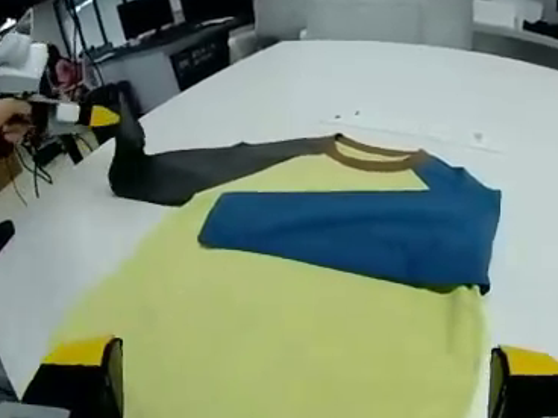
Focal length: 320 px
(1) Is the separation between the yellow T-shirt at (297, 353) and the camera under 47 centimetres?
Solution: yes
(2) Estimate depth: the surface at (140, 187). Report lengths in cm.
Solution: 45.3 centimetres
